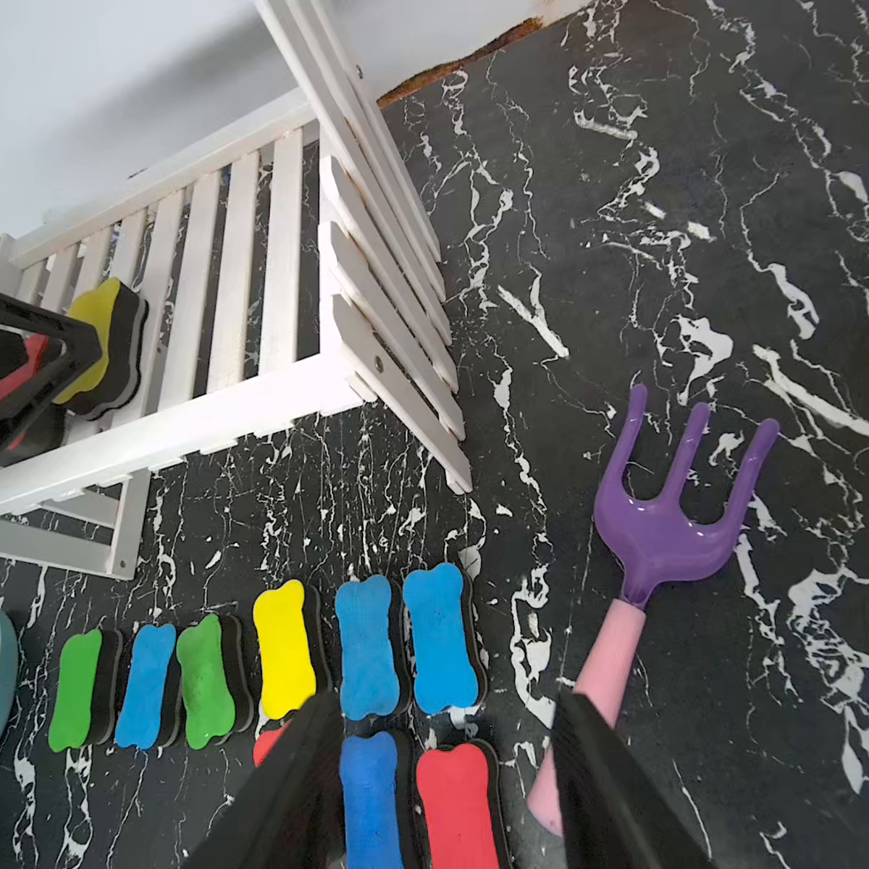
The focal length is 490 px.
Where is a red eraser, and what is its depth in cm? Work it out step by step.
Location: (456, 776)
Edge pixels: (424, 811), (498, 803)
Size in the image = √((498 − 424)² + (811 − 803)²) = 74 px
Physical size ≈ 3.7 cm
Depth = focal length × physical size / size in the image = 490 × 3.7 / 74 = 24.5 cm
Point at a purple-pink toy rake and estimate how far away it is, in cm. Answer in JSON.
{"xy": [664, 547], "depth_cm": 25.1}
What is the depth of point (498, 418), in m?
0.33
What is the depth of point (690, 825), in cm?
22.0
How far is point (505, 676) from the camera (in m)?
0.27
